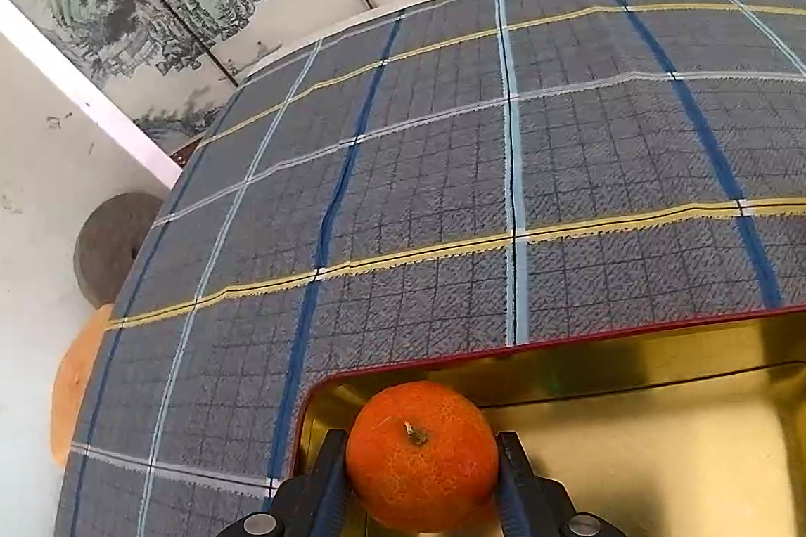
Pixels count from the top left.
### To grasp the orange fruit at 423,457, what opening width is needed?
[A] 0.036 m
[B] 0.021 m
A

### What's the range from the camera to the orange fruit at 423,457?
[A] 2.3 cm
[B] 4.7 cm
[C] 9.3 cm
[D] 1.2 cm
C

